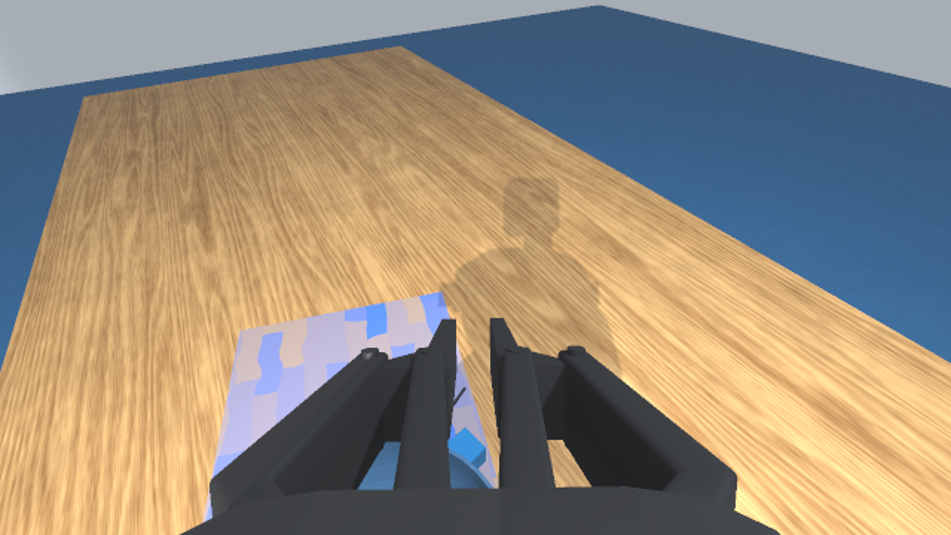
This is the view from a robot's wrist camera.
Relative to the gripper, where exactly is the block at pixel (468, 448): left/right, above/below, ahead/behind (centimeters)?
0.3 centimeters to the left; 15.6 centimeters down; 19.5 centimeters forward.
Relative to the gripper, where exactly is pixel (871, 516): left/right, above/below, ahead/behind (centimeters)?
32.6 centimeters to the right; 20.1 centimeters down; 16.8 centimeters forward.
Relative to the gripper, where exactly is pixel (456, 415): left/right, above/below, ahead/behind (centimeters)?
1.5 centimeters to the left; 15.4 centimeters down; 24.9 centimeters forward.
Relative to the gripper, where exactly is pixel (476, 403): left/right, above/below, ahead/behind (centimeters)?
0.4 centimeters to the right; 14.7 centimeters down; 26.1 centimeters forward.
